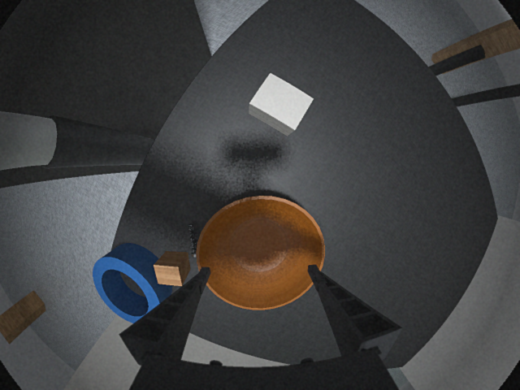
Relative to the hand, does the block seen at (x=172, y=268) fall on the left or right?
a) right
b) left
b
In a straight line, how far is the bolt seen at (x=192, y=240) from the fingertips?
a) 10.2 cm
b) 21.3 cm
a
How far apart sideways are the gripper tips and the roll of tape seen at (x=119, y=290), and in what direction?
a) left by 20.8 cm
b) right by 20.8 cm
a
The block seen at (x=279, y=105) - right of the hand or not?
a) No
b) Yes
b
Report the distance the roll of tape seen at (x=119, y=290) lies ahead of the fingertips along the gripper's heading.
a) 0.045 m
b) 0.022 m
a
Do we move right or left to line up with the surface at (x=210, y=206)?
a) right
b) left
b
